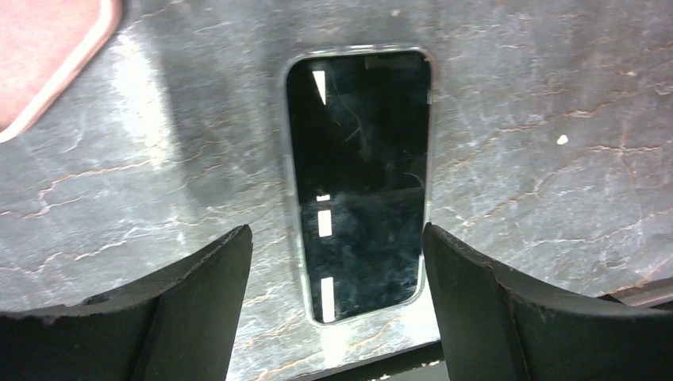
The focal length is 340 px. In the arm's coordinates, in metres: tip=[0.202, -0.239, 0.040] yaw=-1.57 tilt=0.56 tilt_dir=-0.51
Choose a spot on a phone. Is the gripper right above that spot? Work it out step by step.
Phone: at (55, 32)
Where the gripper would land: (322, 208)
Offset right in the picture ≈ -0.094 m
Offset up in the picture ≈ 0.079 m
Picture right, in the arm's axes = (cos(yaw), sin(yaw)) = (cos(-1.57), sin(-1.57)) = (0.001, -1.000)
Picture up, in the arm's axes = (-sin(yaw), cos(yaw)) = (1.000, 0.001)
Move = offset right · picture right + offset up · picture up = -0.094 · (0.001, -1.000) + 0.079 · (1.000, 0.001) = (0.079, 0.094) m
Goal = tip + move = (0.202, -0.239) + (0.079, 0.094) = (0.281, -0.145) m
Distance to move = √(0.079² + 0.094²) = 0.123 m
Lined up (within 0.02 m)? 0.123 ≥ 0.02, so no
